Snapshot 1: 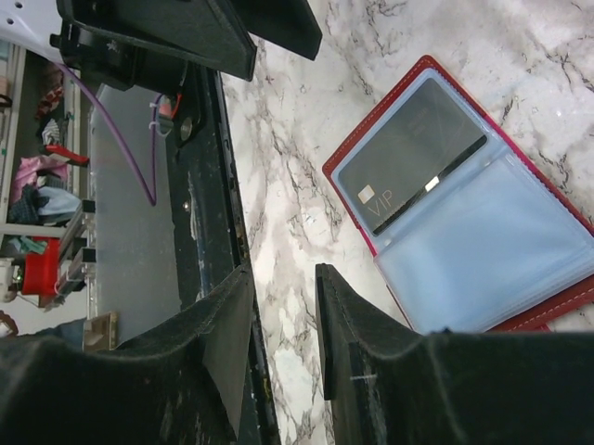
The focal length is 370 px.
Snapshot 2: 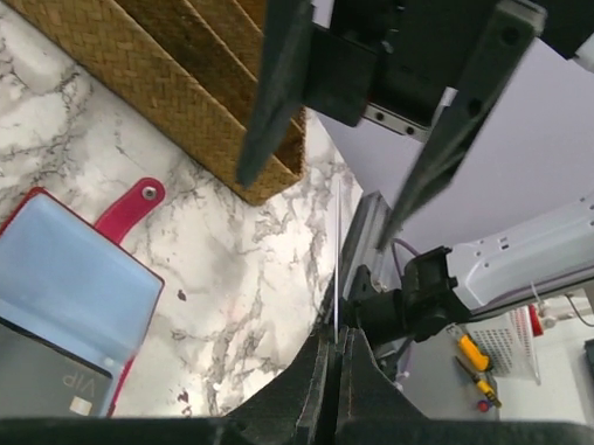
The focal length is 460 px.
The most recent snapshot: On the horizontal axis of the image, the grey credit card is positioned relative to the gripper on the left.
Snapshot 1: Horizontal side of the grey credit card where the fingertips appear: left
